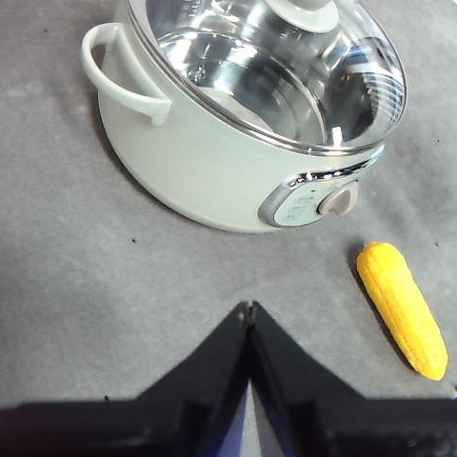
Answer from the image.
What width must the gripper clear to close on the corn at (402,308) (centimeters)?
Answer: 4.4 cm
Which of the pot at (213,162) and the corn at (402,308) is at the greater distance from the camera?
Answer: the corn
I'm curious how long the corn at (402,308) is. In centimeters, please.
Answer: 13.9 cm
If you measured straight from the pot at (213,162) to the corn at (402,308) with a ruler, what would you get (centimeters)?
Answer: 22.7 cm
